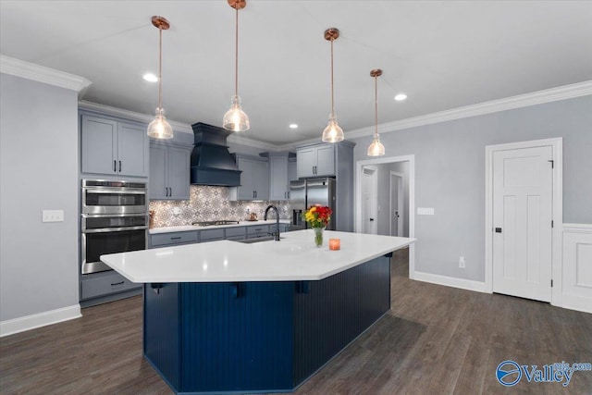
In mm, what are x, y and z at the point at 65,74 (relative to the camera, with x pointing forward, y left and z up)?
(2883, 2474, 1319)

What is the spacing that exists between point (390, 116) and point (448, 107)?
0.80 metres

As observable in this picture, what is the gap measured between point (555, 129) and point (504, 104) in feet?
2.11

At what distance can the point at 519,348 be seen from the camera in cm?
239

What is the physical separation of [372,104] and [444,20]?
1786mm

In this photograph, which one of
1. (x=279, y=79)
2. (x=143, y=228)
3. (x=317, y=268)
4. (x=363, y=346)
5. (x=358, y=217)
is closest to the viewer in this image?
(x=317, y=268)

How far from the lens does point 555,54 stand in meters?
2.49

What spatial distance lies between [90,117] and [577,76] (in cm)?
564

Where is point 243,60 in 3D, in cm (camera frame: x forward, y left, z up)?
(262, 51, 134)

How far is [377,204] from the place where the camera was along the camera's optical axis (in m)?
6.48

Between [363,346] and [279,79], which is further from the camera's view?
[279,79]

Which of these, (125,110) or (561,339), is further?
(125,110)

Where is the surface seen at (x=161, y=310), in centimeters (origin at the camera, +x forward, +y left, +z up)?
(199, 99, -83)

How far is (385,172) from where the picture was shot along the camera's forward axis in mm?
7016

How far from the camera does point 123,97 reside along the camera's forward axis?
3535 millimetres

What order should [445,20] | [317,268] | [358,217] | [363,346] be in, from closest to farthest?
[317,268]
[445,20]
[363,346]
[358,217]

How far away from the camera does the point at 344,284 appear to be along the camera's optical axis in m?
2.43

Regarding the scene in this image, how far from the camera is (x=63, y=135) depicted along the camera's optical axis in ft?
9.73

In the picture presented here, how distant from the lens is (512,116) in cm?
360

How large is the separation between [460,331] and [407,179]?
646cm

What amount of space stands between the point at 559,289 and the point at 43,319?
19.2 feet

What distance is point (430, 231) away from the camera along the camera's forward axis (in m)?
4.29

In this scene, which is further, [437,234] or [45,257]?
[437,234]
